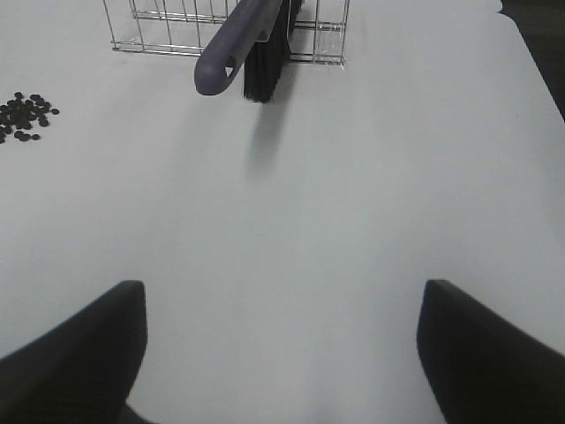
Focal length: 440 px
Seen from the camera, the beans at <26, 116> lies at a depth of 19.1 inches.
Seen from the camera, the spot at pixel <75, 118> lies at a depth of 19.1 inches.
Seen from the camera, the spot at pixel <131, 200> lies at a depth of 16.6 inches.
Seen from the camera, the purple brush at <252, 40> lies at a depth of 15.8 inches.
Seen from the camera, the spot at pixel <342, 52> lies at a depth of 22.9 inches.
